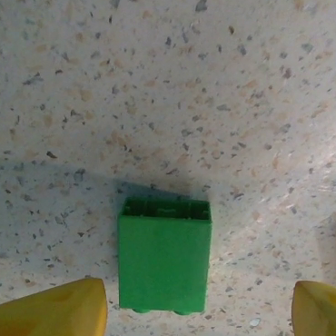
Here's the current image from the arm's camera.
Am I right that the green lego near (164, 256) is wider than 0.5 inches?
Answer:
yes
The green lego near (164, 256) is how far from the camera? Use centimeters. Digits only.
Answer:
12.2
